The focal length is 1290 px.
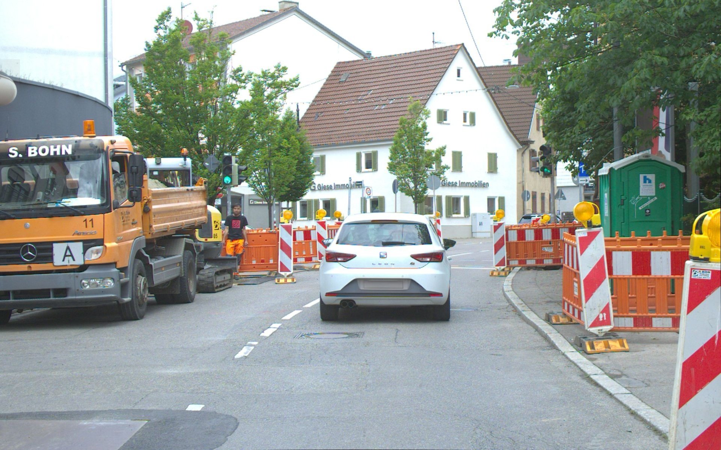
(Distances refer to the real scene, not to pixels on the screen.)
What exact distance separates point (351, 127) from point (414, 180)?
910 centimetres

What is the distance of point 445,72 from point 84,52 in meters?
33.8

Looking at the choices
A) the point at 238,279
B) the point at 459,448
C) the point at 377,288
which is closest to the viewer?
the point at 459,448

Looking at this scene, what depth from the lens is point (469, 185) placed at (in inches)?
2827

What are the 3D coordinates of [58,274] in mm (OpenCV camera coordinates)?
(-3952, 707, 16952)

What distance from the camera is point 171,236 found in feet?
63.4

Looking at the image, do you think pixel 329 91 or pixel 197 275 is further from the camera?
pixel 329 91

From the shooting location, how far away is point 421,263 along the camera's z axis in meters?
16.1

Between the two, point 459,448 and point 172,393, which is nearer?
point 459,448

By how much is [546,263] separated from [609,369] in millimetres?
18062

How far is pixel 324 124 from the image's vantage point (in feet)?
250

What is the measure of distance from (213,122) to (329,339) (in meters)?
29.4

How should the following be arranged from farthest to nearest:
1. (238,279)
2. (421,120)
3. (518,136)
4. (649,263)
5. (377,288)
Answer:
(518,136), (421,120), (238,279), (377,288), (649,263)

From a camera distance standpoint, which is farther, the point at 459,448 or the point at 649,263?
the point at 649,263

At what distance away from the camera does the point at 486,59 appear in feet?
238

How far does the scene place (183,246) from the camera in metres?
20.9

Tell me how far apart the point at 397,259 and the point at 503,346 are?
7.75 feet

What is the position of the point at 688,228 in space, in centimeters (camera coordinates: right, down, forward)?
(488, 11, 1903)

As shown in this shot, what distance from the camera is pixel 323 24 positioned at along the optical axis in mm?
78155

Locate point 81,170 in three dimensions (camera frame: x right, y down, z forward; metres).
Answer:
(-3.93, -0.70, 18.27)

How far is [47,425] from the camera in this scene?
886 centimetres

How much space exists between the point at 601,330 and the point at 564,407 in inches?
149

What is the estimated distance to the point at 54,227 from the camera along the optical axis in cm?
1673
